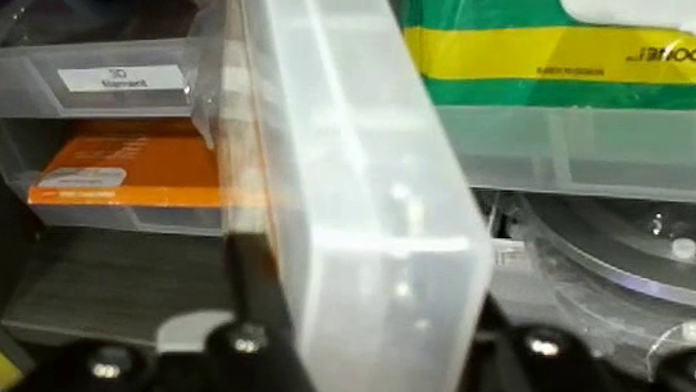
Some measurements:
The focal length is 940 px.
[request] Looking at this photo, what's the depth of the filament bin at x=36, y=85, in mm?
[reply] 529mm
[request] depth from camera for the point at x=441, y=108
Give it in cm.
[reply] 41.1cm
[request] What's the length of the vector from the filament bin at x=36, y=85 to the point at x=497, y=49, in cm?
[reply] 26.6cm
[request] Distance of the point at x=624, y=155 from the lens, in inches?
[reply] 15.9in
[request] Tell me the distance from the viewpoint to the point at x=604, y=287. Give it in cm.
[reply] 45.4cm
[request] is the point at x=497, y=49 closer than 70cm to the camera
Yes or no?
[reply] Yes
